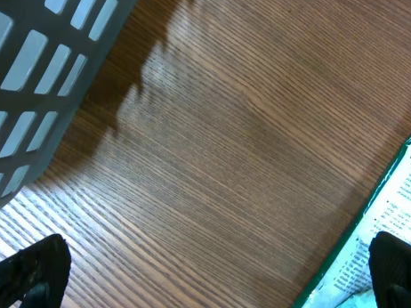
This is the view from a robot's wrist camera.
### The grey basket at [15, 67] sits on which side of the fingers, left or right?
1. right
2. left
2

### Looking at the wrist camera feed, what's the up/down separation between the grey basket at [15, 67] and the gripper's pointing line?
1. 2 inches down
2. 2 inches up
2

